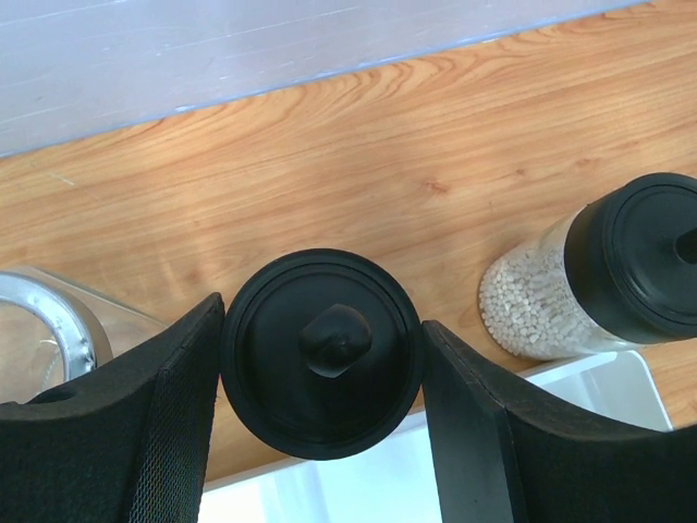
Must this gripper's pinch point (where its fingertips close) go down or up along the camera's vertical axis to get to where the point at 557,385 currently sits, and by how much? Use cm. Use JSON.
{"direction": "down", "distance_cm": 4.8}

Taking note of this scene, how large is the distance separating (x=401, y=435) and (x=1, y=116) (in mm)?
254

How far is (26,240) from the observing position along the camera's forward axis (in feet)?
0.800

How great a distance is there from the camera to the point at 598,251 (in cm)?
16.8

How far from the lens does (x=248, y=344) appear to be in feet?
0.435

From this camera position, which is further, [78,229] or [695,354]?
[695,354]

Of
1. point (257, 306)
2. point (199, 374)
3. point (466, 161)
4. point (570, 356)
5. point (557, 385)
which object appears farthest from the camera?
point (466, 161)

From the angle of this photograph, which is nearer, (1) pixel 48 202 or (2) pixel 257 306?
(2) pixel 257 306

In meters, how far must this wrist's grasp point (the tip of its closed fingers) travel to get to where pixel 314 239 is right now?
0.122

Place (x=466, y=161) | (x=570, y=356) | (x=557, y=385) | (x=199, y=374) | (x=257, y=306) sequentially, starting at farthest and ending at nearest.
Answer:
(x=466, y=161), (x=557, y=385), (x=570, y=356), (x=257, y=306), (x=199, y=374)

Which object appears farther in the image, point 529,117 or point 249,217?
point 529,117

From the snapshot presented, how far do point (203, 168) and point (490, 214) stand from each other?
0.561 feet

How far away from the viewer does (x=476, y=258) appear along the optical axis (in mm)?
276

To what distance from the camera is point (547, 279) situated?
0.199 m

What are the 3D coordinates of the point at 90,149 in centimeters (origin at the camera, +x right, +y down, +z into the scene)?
(-14.6, -6.3, 26.1)

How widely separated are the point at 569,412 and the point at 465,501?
3.1 centimetres

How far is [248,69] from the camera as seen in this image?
26.2 cm

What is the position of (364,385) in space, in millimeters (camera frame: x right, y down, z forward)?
(4, 35, 134)

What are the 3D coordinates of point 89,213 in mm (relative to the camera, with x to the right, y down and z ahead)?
(-141, -26, 252)

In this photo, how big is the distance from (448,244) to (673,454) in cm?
23.6

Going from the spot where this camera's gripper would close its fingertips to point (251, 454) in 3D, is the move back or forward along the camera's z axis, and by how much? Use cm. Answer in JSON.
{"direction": "forward", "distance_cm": 8.2}

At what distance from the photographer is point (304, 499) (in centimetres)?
22.5

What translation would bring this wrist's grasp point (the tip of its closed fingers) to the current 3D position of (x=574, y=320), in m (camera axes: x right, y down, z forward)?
(0.097, 0.004, 0.045)

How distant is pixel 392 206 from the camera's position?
0.277 metres

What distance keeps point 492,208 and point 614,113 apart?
0.117 meters

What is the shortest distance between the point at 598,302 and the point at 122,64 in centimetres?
23.6

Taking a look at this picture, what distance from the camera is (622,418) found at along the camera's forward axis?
24.7 centimetres
